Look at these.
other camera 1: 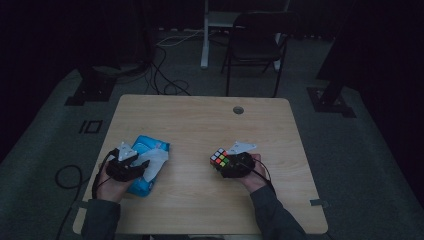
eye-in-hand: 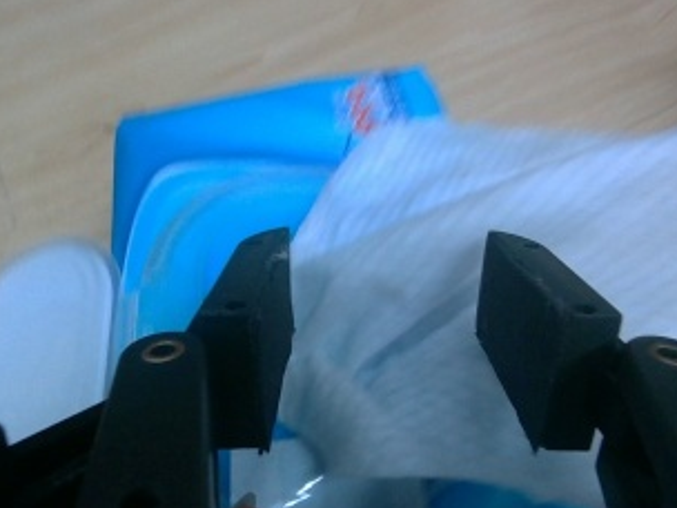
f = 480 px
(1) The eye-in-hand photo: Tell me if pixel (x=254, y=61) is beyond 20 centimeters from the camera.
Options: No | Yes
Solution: Yes
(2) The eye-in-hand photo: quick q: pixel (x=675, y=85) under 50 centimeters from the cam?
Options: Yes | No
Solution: Yes
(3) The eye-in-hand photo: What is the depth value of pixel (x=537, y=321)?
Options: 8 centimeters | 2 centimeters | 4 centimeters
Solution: 8 centimeters
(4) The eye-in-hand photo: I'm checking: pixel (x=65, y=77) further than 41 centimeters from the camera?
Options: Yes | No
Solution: No
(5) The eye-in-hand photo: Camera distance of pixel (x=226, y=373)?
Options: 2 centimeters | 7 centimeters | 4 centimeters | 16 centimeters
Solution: 7 centimeters
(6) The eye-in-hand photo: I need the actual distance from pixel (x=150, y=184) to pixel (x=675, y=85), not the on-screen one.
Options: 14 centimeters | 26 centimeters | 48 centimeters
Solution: 26 centimeters
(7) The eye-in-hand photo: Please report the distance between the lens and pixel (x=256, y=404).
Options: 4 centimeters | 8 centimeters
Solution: 8 centimeters
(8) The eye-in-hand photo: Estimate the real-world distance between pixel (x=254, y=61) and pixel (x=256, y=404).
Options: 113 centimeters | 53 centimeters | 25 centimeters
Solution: 25 centimeters
